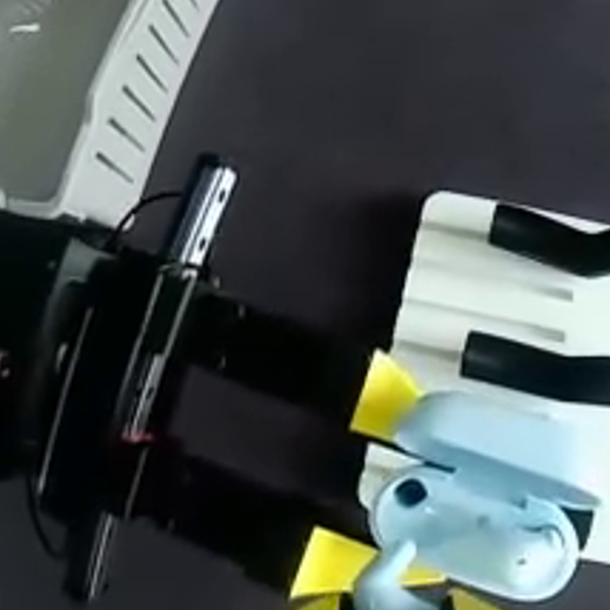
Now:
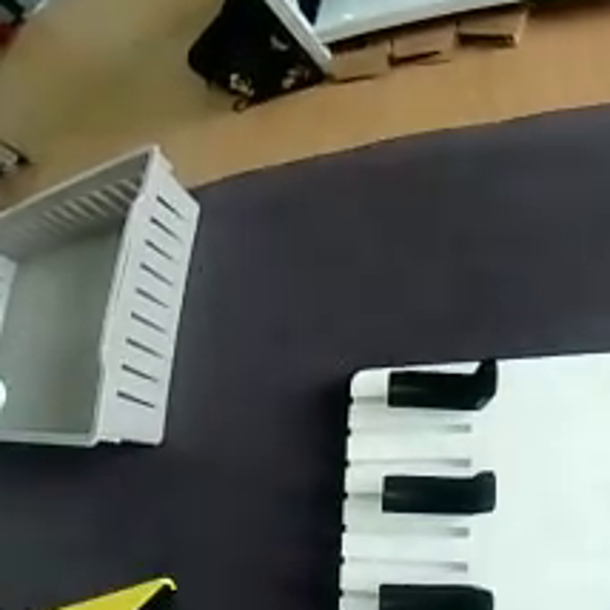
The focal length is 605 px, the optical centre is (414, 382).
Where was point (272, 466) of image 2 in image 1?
[288, 286]
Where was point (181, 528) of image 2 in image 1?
hidden
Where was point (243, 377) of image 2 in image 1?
[265, 166]
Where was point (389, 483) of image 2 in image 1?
[472, 341]
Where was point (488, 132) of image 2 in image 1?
out of view
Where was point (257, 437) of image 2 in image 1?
[273, 245]
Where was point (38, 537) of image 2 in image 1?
out of view
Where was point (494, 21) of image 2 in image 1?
out of view
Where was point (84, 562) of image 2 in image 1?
out of view
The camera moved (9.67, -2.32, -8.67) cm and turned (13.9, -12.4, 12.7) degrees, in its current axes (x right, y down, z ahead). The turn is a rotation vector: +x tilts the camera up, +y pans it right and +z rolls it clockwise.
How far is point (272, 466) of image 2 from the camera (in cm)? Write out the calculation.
Match in image 1: (288, 286)
Lens distortion: small
With the camera's turn undone = (288, 286) rotated by (-13.9, 12.4, -12.7) degrees = (419, 448)
Disparity in x = 419 - 272 = 147 px
Pixels from centre = 419 - 414 = 5 px
Depth = (focal length · move right - pixels from centre · move ahead) / disparity = (605 · 9.67 - 5 · (-8.67)) / 147 = (5850.35 - (-43.35)) / 147 = 5893.7 / 147 = 40.1 cm
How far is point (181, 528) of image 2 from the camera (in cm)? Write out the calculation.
Match in image 1: hidden, so can't triangulate
Estimated depth ≈ 41.2 cm
